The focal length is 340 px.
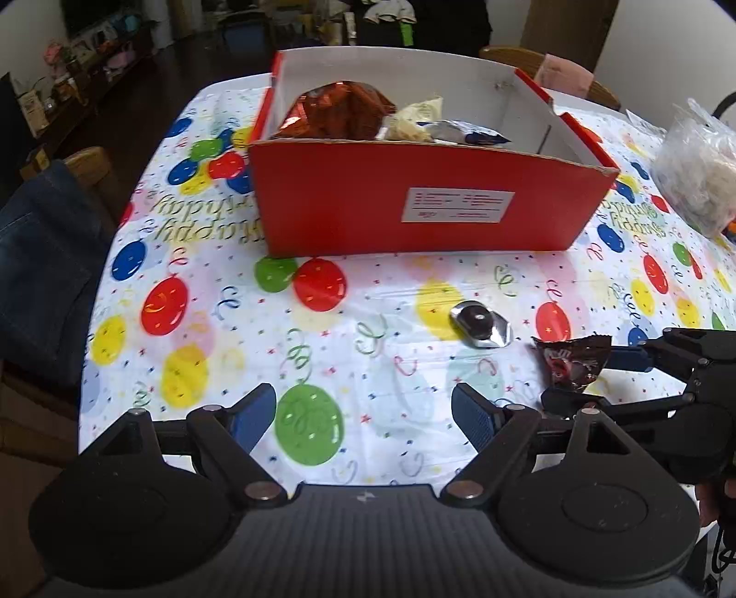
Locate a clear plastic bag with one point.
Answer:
(700, 170)

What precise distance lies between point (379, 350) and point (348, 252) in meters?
0.085

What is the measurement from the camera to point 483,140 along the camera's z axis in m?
0.287

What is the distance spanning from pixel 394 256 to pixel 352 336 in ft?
0.257

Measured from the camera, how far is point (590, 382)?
197 mm

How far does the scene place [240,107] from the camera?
0.402m

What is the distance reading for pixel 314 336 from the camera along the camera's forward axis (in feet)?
0.775

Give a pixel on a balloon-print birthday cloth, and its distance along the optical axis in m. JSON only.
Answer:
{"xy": [322, 359], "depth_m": 0.228}

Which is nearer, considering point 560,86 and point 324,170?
point 324,170

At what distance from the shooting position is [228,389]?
21.2 centimetres

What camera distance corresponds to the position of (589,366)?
7.83 inches

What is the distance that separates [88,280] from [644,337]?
0.683 meters

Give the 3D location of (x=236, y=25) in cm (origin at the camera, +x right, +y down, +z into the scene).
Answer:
(-135.5, -297.4, 252.8)

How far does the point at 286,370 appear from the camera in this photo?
0.222 m

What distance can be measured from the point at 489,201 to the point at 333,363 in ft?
0.524

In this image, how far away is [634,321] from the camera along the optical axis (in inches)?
10.28

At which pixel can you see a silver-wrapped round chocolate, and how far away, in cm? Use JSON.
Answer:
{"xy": [480, 323], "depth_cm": 24.3}

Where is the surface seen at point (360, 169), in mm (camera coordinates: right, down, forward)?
(-2, -83, 198)

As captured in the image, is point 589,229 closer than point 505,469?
No

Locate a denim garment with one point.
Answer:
(42,257)

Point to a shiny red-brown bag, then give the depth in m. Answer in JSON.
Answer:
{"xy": [339, 110], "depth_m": 0.219}

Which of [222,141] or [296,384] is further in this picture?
[222,141]

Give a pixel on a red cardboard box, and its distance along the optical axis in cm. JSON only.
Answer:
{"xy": [428, 203], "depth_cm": 22.9}
